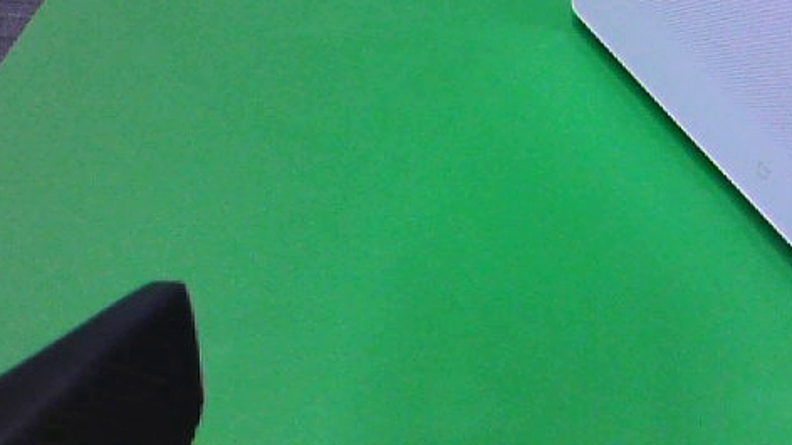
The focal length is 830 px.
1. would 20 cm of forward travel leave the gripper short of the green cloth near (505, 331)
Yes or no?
Yes
